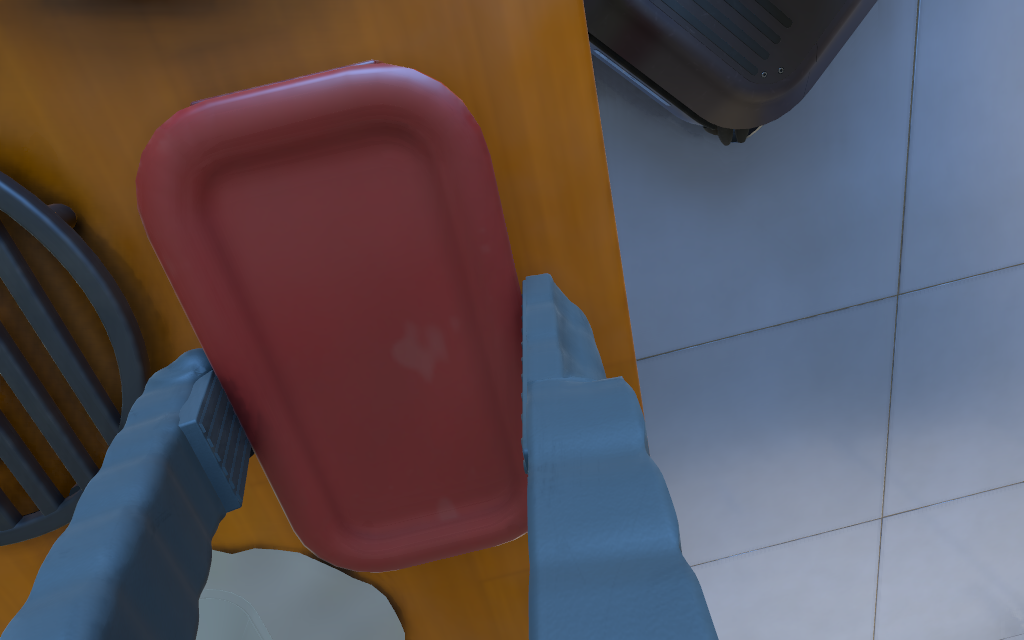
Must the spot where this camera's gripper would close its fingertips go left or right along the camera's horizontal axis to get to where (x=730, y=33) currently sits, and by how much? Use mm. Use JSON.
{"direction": "right", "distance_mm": 272}

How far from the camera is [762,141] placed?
0.987 metres

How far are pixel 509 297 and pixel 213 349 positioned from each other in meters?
0.090

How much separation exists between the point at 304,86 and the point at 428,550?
160mm

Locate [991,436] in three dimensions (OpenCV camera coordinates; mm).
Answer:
(1113, 270, 1322)

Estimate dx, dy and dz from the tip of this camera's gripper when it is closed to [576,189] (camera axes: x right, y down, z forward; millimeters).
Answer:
(20, -54, 33)

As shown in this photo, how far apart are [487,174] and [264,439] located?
11.1cm

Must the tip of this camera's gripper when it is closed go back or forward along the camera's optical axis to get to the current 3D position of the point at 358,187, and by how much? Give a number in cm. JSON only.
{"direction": "back", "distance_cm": 3.4}

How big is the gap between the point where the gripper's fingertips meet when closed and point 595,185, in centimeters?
7.0

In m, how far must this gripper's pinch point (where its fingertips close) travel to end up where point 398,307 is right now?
0.045

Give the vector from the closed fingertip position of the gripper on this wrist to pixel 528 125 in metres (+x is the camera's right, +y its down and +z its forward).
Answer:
(0.000, -0.075, 0.021)

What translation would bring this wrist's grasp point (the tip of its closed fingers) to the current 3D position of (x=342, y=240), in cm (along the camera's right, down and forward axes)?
(-5.5, -2.5, -2.8)

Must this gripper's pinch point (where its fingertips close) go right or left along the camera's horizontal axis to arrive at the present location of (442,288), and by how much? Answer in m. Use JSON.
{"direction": "left", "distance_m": 0.027}

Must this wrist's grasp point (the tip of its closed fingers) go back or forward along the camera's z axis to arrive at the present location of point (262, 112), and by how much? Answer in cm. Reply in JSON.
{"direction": "back", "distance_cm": 4.7}

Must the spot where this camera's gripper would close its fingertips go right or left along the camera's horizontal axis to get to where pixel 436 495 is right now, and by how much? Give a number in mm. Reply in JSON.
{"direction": "left", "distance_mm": 33}

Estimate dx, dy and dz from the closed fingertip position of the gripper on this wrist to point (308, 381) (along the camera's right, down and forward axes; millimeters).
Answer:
(-71, 18, -11)

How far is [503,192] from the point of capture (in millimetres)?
224

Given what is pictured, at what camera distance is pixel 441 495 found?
0.206 m

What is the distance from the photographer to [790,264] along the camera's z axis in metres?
1.087

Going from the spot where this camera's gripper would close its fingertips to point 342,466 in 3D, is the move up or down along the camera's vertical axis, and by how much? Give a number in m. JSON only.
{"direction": "down", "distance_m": 0.049}
